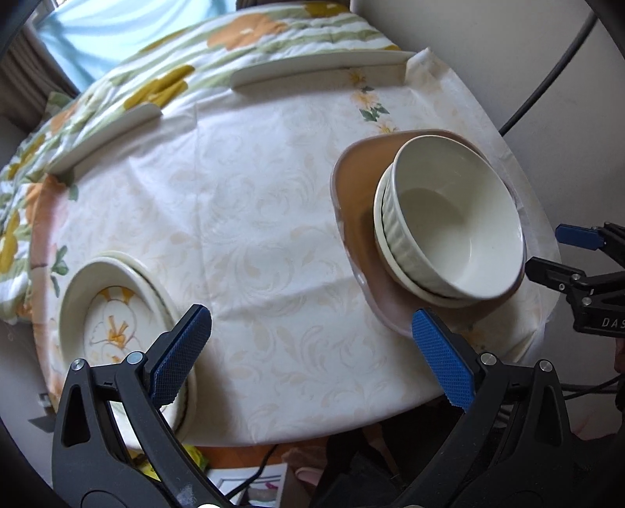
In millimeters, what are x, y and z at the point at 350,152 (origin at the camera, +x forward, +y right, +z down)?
(148, 25, -57)

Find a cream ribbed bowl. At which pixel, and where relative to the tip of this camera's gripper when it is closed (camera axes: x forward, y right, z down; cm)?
(453,218), offset (3.5, 11.2, -5.2)

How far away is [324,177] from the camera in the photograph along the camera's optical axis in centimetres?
21.2

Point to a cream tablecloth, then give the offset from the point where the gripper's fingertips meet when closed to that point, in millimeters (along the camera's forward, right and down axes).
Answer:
(250, 218), offset (70, -52, -53)

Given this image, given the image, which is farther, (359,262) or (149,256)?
(149,256)

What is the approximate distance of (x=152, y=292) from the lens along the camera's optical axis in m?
0.148

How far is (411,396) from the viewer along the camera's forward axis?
154 mm

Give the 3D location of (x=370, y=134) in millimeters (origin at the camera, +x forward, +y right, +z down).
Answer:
(229, 62, -111)

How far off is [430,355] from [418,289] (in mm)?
43

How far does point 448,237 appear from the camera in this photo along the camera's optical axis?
16.1 cm

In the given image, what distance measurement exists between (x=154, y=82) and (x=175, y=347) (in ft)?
2.674

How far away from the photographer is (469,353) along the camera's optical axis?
0.228 feet

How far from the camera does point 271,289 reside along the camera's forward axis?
183 millimetres

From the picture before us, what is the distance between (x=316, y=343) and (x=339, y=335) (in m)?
0.019

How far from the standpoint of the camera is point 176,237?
195 mm

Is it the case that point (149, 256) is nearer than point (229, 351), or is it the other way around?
point (229, 351)

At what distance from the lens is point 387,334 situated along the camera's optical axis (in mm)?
171

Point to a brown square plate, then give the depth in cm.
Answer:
(355,218), 14.3 cm

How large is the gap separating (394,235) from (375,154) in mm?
64

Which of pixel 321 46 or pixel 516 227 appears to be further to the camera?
pixel 321 46
